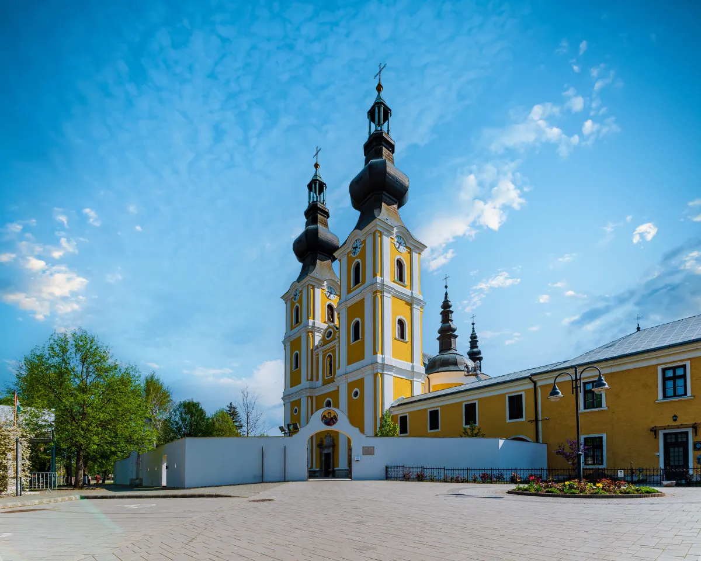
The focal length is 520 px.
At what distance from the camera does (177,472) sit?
84.0 ft

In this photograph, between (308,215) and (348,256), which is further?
(308,215)

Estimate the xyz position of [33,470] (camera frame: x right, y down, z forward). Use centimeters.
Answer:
(-2352, 1411, 3834)

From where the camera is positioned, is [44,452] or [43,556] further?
[44,452]

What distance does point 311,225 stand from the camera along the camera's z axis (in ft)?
177

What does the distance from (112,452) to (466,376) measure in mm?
33609

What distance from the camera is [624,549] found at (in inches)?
258

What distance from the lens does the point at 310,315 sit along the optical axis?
49.6 meters

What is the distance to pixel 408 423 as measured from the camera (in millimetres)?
35656

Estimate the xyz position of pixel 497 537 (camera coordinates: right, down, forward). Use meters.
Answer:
(2.16, 3.79, 7.60)

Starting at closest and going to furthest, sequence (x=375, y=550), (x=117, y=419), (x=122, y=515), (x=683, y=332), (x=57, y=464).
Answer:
(x=375, y=550) → (x=122, y=515) → (x=683, y=332) → (x=117, y=419) → (x=57, y=464)

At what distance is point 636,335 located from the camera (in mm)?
25062

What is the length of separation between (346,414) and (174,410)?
25211 mm

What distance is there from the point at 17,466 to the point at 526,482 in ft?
68.6

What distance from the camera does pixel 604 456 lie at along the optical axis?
22.8 metres

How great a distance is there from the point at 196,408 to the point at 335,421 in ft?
107

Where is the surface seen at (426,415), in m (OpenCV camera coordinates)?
(5.04, 8.94, 34.16)

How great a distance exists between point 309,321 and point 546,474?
28.2 metres

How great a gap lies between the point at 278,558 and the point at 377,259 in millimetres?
33291

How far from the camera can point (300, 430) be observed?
27.7m

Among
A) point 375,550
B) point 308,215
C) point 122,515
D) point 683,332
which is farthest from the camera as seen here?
point 308,215

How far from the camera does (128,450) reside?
3102 cm
